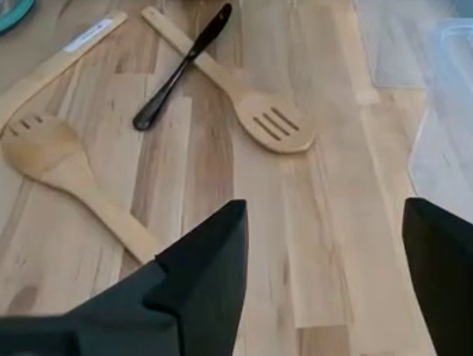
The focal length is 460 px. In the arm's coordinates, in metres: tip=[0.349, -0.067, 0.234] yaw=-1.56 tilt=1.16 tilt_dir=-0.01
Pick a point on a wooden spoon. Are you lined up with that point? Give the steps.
Wooden spoon: pixel (44, 150)
Where the gripper would land if it went straight down: below the image
Error right in the image ≈ -0.226 m
Error up in the image ≈ 0.223 m
Image right, in the arm's axes = (cos(yaw), sin(yaw)) = (cos(-1.56), sin(-1.56)) = (0.011, -1.000)
Image up, in the arm's axes = (-sin(yaw), cos(yaw)) = (1.000, 0.011)
Move = error right × image right + error up × image up = -0.226 × (0.011, -1.000) + 0.223 × (1.000, 0.011) = (0.221, 0.228) m
Goal = tip + move = (0.349, -0.067) + (0.221, 0.228) = (0.570, 0.161) m
Distance to move = √(0.221² + 0.228²) = 0.318 m
Lined up (within 0.02 m)? 0.318 ≥ 0.02, so no
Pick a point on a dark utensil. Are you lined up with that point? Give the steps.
Dark utensil: pixel (146, 118)
Where the gripper would land if it went straight down: below the image
Error right in the image ≈ -0.146 m
Error up in the image ≈ 0.281 m
Image right, in the arm's axes = (cos(yaw), sin(yaw)) = (cos(-1.56), sin(-1.56)) = (0.011, -1.000)
Image up, in the arm's axes = (-sin(yaw), cos(yaw)) = (1.000, 0.011)
Move = error right × image right + error up × image up = -0.146 × (0.011, -1.000) + 0.281 × (1.000, 0.011) = (0.279, 0.149) m
Goal = tip + move = (0.349, -0.067) + (0.279, 0.149) = (0.628, 0.082) m
Distance to move = √(0.279² + 0.149²) = 0.316 m
Lined up (within 0.02 m)? 0.316 ≥ 0.02, so no
